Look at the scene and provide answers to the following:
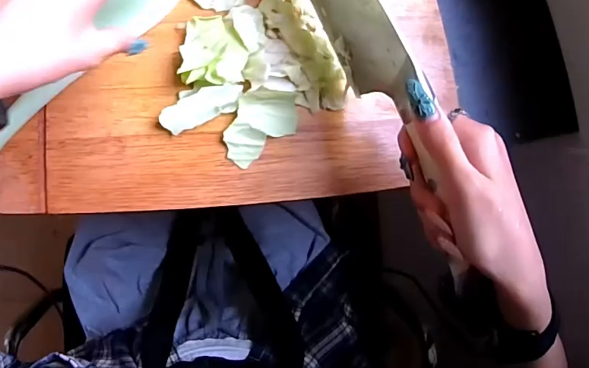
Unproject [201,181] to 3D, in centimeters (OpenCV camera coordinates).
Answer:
(-6.0, -0.1, 30.0)

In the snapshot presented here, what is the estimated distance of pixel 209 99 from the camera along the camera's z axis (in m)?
0.294

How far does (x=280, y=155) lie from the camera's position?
0.312m

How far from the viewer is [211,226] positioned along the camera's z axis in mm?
593

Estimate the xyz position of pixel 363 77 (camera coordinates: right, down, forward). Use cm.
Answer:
(4.6, -6.7, 29.6)

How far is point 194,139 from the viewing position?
30.3cm

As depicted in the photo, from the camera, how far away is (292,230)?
23.54 inches

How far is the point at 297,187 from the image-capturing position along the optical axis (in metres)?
0.311

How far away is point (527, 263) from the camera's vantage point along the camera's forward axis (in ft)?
0.786

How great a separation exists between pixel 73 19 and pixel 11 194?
0.524 feet

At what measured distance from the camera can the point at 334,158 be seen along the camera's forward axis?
318 millimetres

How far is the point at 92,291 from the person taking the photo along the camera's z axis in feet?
1.787

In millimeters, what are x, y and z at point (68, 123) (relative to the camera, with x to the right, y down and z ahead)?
(-152, -39, 288)
